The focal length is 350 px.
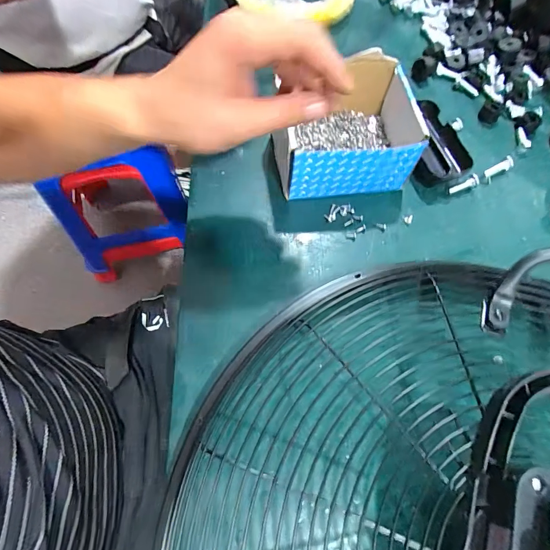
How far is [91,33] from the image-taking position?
0.56m

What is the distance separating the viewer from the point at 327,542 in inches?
10.05

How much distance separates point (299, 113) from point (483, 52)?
0.34 m

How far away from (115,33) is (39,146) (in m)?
0.40

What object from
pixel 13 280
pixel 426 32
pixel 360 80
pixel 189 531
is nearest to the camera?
pixel 189 531

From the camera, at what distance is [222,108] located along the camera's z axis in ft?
0.72

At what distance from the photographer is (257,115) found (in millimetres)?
231

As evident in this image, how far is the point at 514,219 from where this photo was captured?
371 mm

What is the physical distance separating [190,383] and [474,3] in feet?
2.02

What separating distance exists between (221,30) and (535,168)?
14.64 inches

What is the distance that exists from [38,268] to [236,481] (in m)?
1.20

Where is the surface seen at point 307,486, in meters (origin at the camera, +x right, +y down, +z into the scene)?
(0.025, 0.164, 0.270)

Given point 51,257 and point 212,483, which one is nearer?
point 212,483

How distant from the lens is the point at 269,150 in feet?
1.26

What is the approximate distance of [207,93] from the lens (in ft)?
0.70

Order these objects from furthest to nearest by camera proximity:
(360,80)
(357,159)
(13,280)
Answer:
1. (13,280)
2. (360,80)
3. (357,159)

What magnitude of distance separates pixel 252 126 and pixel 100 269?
92.0 cm

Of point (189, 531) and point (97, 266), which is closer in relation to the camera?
point (189, 531)

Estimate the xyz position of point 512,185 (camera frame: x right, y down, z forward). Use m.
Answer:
(0.260, -0.098, 0.379)

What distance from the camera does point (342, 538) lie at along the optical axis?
25.6 cm

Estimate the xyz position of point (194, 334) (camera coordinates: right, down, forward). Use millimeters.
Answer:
(-71, 52, 307)

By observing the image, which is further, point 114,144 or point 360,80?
point 360,80

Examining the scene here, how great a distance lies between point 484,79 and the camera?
0.43m
